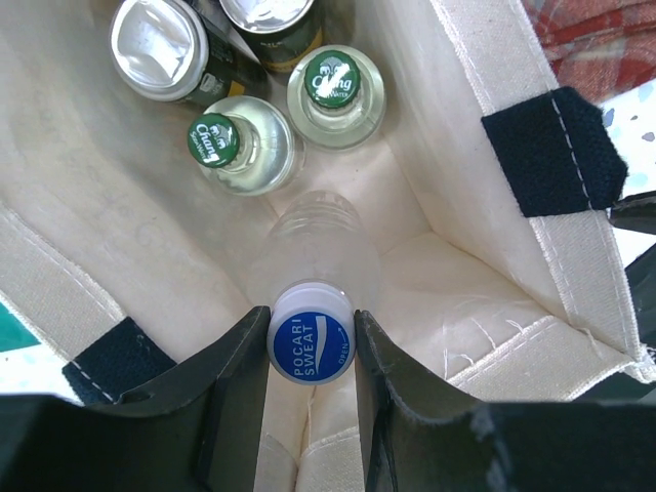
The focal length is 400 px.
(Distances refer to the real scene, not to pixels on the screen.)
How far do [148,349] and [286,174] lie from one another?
0.149 meters

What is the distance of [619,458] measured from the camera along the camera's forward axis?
30 millimetres

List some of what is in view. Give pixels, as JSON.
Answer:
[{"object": "clear Pocari Sweat bottle", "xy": [320, 246]}]

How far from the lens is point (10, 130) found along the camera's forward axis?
6.48 inches

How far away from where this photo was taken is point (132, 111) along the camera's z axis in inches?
10.11

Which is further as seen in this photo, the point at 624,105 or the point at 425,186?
the point at 624,105

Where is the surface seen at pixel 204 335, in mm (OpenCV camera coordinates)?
(-56, 37, 173)

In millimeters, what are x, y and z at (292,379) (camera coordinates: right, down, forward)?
(-14, 42, 130)

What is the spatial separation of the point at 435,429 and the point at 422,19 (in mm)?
141

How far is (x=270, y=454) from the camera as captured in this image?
15.3cm

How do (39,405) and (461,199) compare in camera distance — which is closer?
(39,405)

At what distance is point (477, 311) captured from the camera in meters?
0.173

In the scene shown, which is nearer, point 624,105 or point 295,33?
point 295,33

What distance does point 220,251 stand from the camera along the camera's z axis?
24.6 centimetres

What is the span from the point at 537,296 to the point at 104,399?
163mm

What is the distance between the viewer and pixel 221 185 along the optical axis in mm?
247

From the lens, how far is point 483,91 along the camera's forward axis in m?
0.129

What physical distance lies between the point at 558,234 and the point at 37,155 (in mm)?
211
